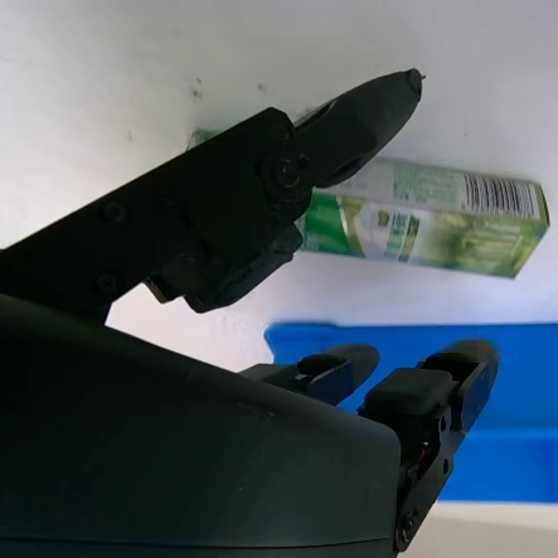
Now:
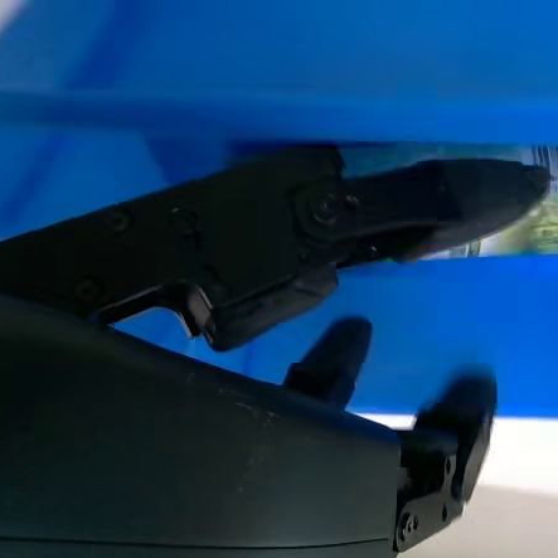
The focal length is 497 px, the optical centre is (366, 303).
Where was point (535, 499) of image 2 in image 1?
out of view
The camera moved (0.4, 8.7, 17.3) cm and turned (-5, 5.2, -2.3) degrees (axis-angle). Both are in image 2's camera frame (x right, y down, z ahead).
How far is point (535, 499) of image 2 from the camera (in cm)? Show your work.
Same point in image 1: out of view, so can't triangulate
Depth by eye ≈ 60.8 cm
